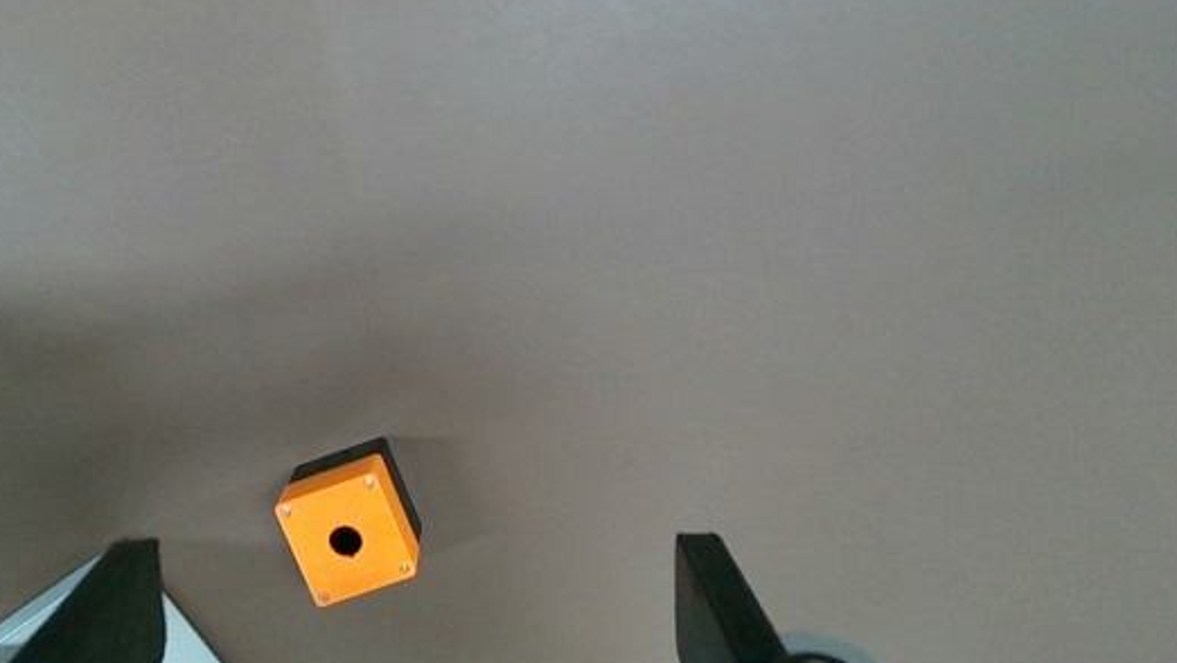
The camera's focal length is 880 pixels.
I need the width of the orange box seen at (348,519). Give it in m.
0.081
